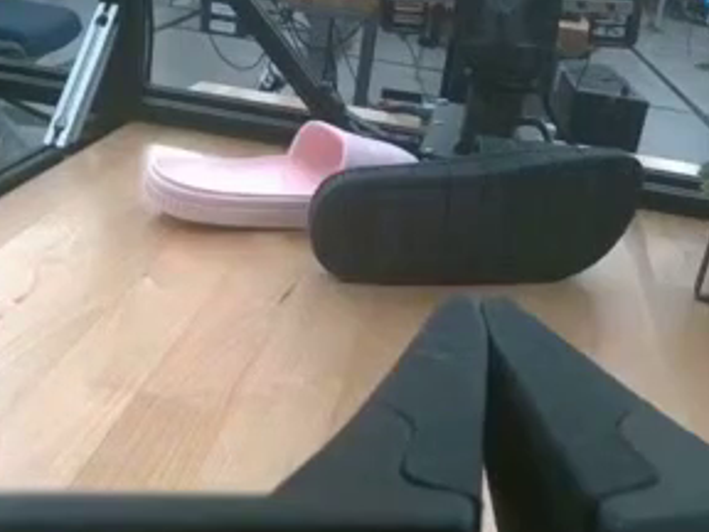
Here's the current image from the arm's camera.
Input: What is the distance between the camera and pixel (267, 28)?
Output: Roughly 72.1cm from the viewpoint.
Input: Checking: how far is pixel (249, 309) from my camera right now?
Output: It's about 48.3cm away.
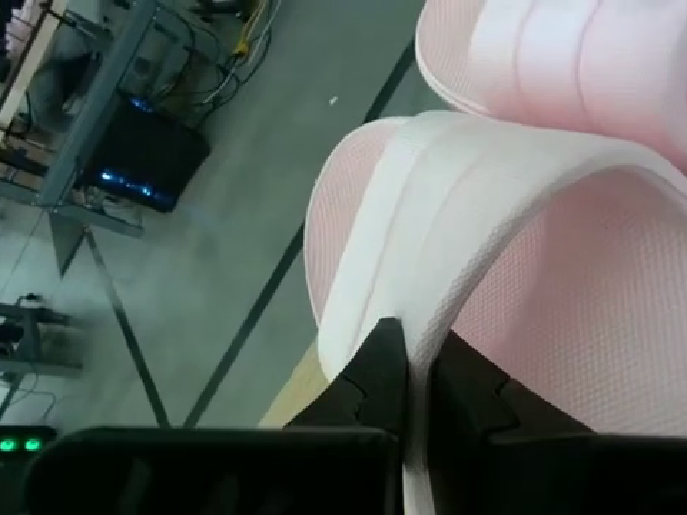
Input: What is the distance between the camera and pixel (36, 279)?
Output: Roughly 403.6cm from the viewpoint.
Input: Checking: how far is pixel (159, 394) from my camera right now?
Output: It's about 224.5cm away.
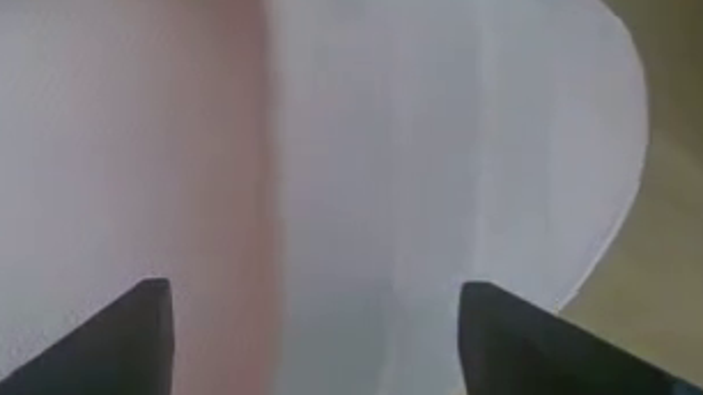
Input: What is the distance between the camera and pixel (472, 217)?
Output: Roughly 12.9cm from the viewpoint.
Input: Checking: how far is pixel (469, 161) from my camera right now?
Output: It's about 12.7cm away.
